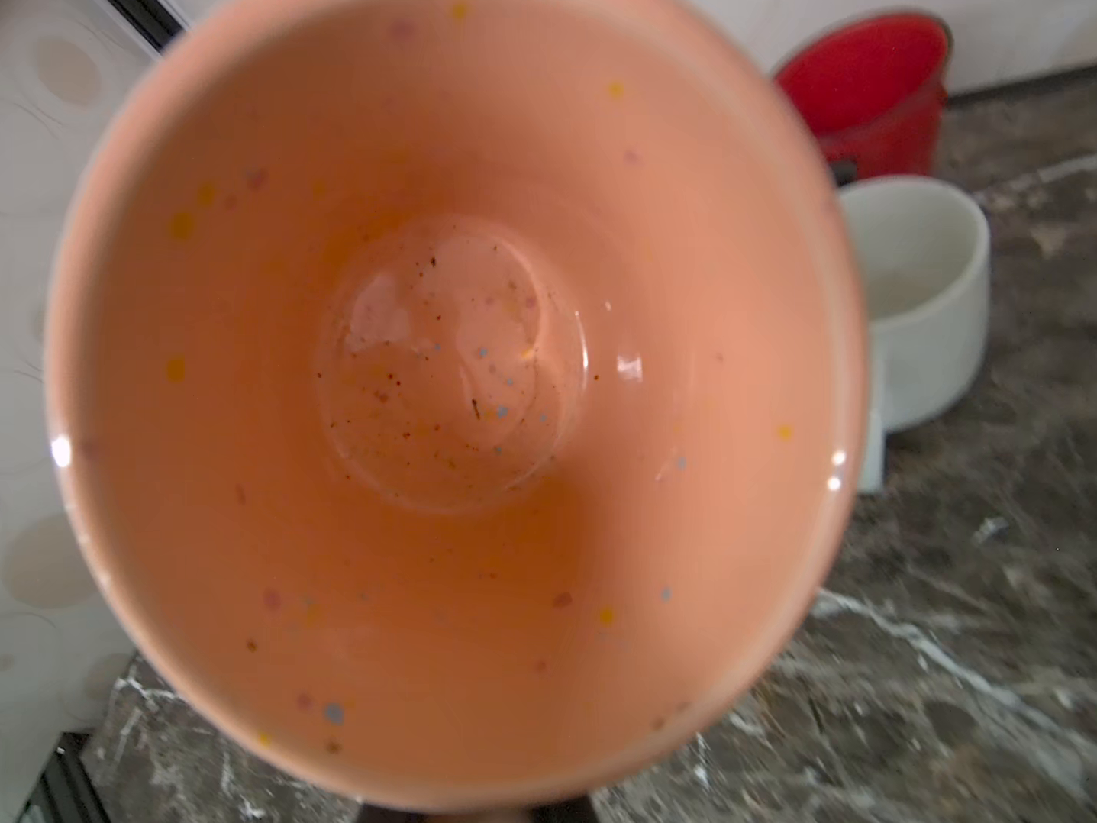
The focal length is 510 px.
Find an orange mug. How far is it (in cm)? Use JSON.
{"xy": [511, 392], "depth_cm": 10.9}
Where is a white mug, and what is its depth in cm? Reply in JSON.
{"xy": [917, 224], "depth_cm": 23.9}
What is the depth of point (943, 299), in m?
0.212
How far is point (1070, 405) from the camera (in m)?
0.243
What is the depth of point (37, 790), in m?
0.594
